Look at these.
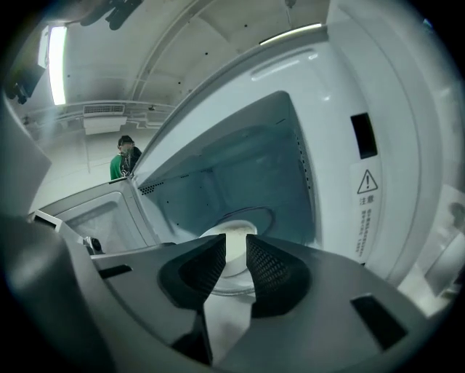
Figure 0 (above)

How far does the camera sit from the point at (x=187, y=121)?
Its depth is about 7.7 centimetres.
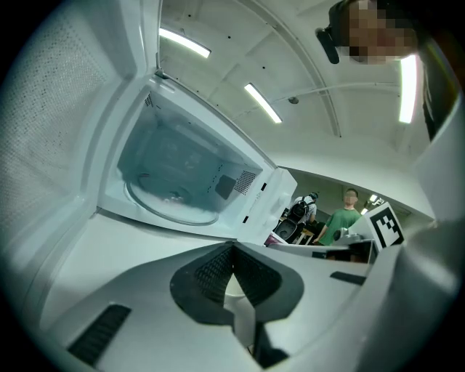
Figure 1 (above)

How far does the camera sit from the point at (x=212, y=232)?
24.6 centimetres from the camera.
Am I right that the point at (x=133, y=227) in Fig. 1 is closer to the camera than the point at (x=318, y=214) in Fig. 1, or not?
Yes.
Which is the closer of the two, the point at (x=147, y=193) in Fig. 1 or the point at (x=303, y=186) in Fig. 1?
It looks like the point at (x=147, y=193) in Fig. 1 is nearer.
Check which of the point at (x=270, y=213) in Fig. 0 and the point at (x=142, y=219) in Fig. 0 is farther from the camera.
Looks like the point at (x=270, y=213) in Fig. 0.
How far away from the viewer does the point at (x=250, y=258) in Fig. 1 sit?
Depth: 7.8 centimetres.
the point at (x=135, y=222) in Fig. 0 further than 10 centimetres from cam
Yes.
